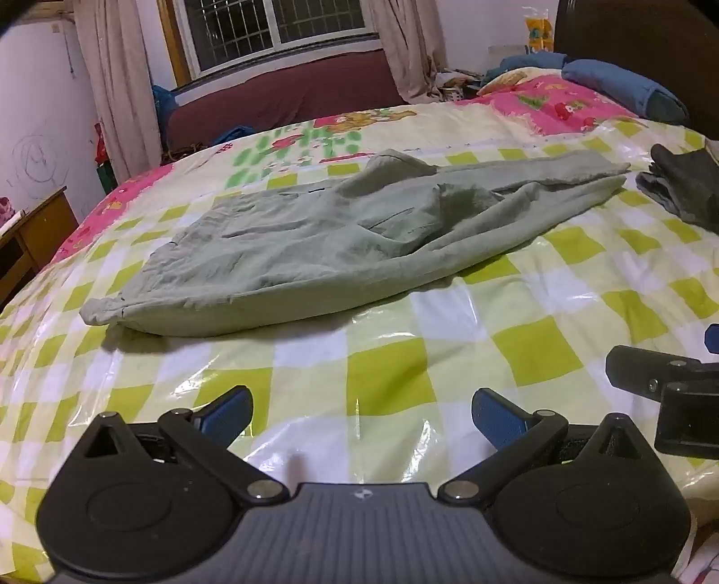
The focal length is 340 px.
Input: Need the closer of the surface at <139, 234> and the glossy green-and-white checked cover at <449, 359> to the camera.
Output: the glossy green-and-white checked cover at <449, 359>
Input: Need the closer of the surface at <123, 497> and the surface at <592, 189> to the camera.
Output: the surface at <123, 497>
Input: Need the closer of the surface at <423, 379> and the surface at <271, 514> to the camera.
Output: the surface at <271, 514>
